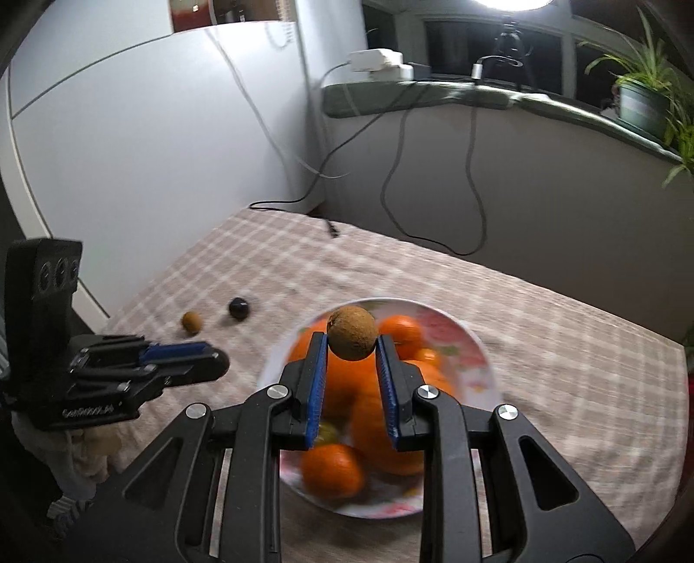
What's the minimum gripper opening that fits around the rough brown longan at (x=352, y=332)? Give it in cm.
2.3

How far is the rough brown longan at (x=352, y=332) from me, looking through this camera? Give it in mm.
115

